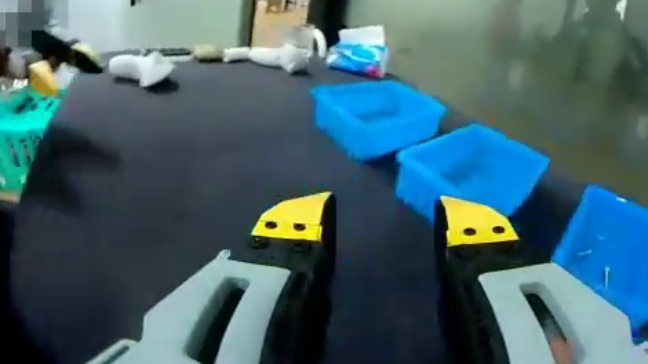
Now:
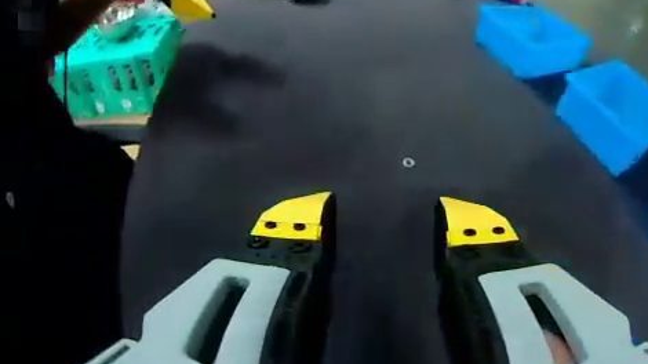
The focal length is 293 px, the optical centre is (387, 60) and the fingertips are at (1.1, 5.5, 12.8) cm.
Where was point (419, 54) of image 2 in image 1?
[252, 143]
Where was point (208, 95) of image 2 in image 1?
[63, 182]
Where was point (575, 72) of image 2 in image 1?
[413, 148]
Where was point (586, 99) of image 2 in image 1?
[425, 177]
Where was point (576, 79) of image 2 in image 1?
[411, 157]
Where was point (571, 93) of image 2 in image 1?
[406, 172]
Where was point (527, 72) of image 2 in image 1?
[367, 152]
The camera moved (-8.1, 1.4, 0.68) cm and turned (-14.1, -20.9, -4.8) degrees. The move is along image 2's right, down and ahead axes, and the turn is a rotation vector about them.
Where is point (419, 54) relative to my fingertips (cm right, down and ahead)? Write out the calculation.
In image 1: (252, 143)
Lens distortion: too large to triangulate
Depth ≈ 36.1 cm
Right of the camera ≈ 4.1 cm
Down from the camera ≈ -0.7 cm
From the fingertips = (right, down, depth) - fingertips = (4.1, -0.7, 36.1) - (1.1, 5.5, 12.8) = (3.0, -6.2, 23.3) cm
Would the fingertips close on that exact spot? no
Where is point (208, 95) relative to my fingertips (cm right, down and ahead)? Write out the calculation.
In image 1: (63, 182)
Lens distortion: too large to triangulate
Depth ≈ 23.9 cm
Right of the camera ≈ -16.9 cm
Down from the camera ≈ 3.4 cm
From the fingertips = (right, down, depth) - fingertips = (-16.9, 3.4, 23.9) - (1.1, 5.5, 12.8) = (-18.0, -2.1, 11.1) cm
Would the fingertips close on that exact spot? no
